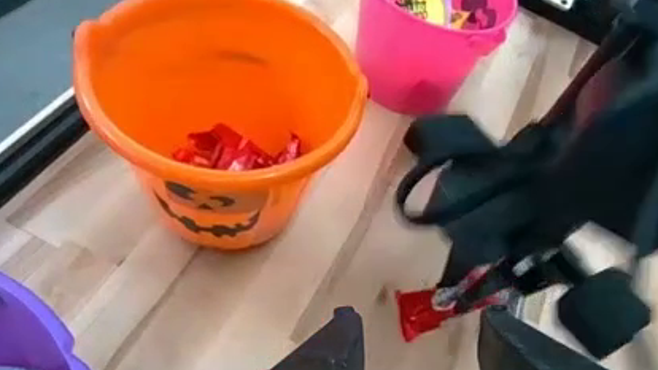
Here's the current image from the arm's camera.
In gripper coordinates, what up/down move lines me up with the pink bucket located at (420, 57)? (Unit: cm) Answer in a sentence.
It's 5.2 cm up.
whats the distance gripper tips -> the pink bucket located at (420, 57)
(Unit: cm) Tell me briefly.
Distance from the fingertips to the pink bucket: 38.3 cm.
